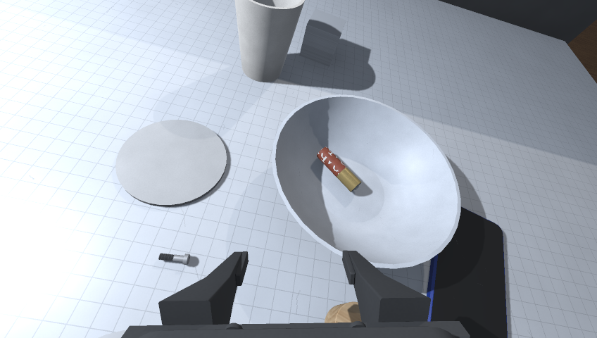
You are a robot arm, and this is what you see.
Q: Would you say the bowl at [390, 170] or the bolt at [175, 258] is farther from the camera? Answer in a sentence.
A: The bowl is more distant.
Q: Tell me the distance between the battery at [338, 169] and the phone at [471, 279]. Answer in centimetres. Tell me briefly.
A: About 15.2 centimeters apart.
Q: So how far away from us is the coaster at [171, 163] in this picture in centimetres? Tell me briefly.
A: Maybe 23.3 centimeters.
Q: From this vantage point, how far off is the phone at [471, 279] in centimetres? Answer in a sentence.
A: It's 23.1 centimeters away.
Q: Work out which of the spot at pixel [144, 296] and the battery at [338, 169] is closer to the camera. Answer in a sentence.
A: The spot at pixel [144, 296] is closer to the camera.
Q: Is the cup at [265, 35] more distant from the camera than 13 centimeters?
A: yep
